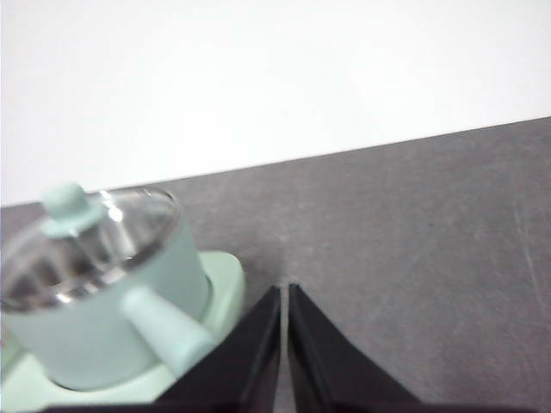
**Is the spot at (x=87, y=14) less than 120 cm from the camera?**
yes

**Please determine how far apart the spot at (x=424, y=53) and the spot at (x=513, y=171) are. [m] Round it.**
around 0.25 m

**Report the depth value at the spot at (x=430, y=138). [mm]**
around 705 mm

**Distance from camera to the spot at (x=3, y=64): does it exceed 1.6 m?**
no

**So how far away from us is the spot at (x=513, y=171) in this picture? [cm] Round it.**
around 54 cm

